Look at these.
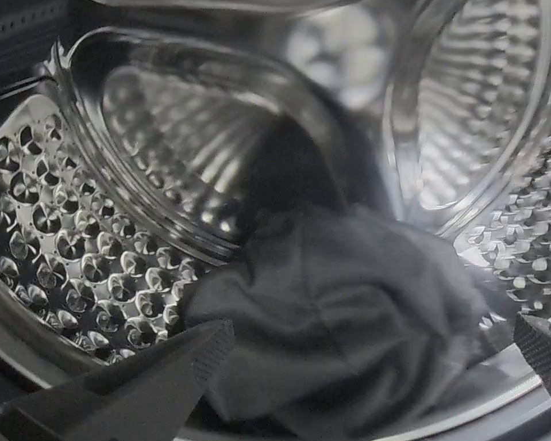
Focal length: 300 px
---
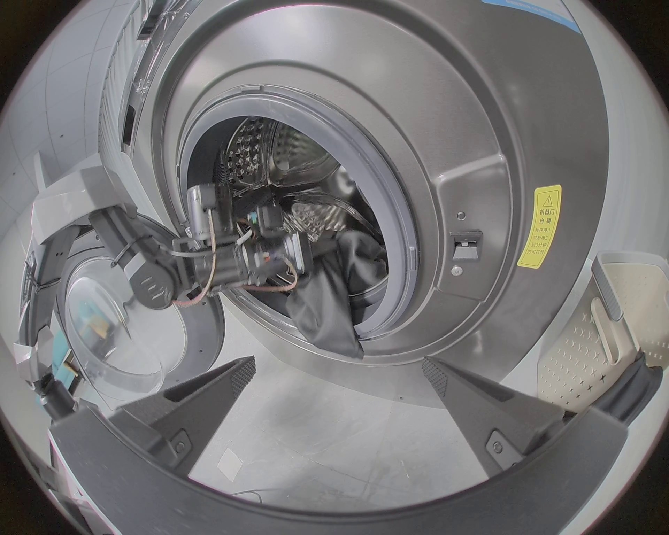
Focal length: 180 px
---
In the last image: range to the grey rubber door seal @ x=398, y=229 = 4.5 inches.
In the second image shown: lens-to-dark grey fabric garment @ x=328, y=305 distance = 9.7 inches.
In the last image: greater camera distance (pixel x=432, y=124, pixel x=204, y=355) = Pixel x=204, y=355.
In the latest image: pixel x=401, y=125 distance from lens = 3.1 inches.
